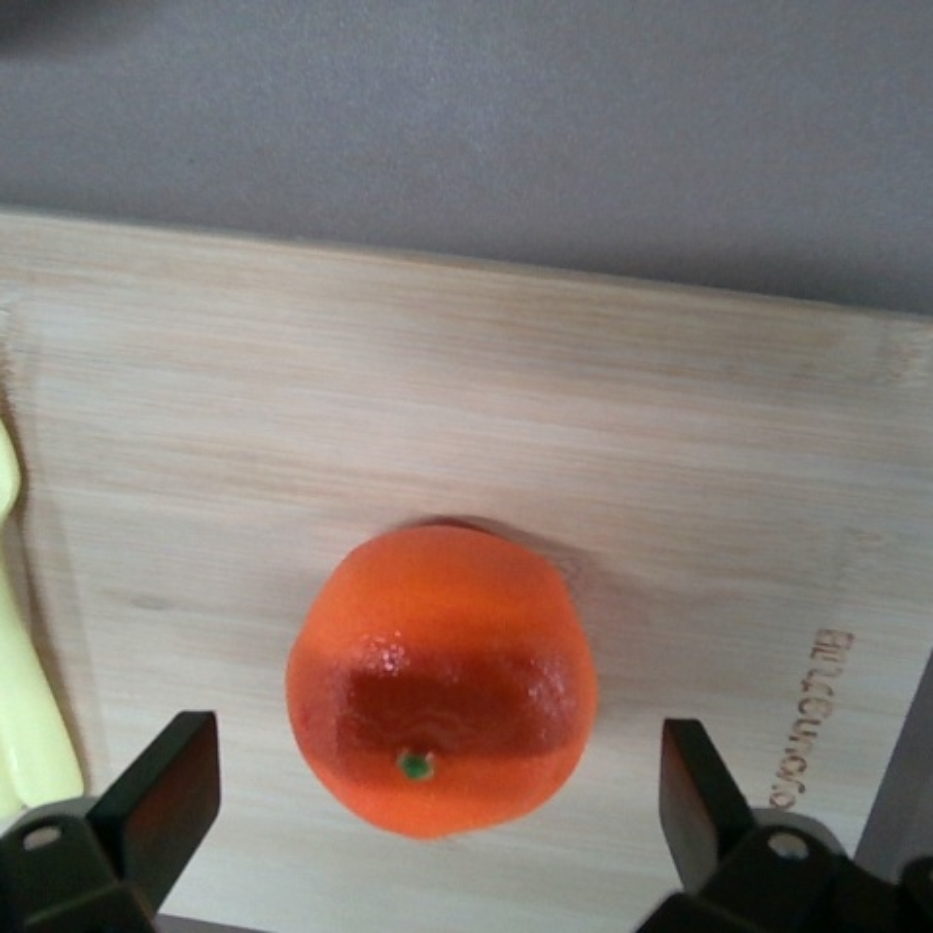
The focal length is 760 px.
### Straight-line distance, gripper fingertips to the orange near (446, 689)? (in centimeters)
1.7 cm.

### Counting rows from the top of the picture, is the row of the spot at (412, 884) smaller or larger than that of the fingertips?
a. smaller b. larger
b

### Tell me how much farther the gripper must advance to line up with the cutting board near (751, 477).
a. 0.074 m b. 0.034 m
b

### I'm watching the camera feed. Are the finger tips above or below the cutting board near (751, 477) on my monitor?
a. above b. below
b

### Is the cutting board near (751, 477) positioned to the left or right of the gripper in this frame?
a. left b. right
b

